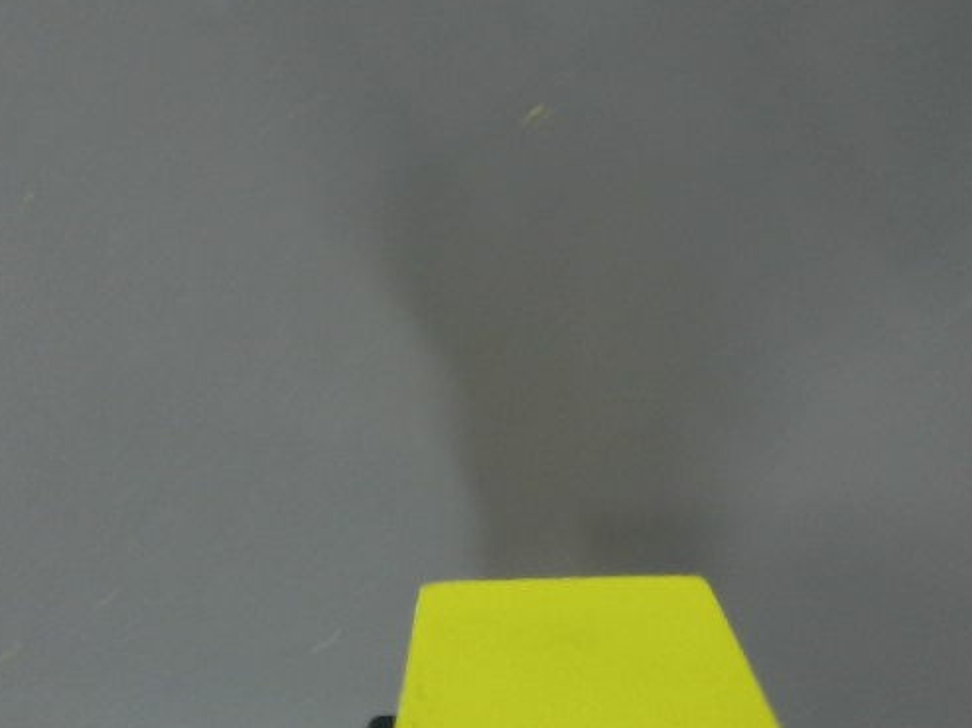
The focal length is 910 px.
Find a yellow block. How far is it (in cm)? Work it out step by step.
Location: (622, 654)
Opposite edges: (411, 655), (742, 655)
Size in pixels = 742 − 411 = 331 px
True size ≈ 4.7 cm
Distance from the camera = focal length × true size ÷ size in pixels = 910 × 4.7 ÷ 331 = 12.9 cm
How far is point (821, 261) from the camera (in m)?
0.18
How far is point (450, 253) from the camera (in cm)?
17.8
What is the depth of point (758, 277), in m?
0.18
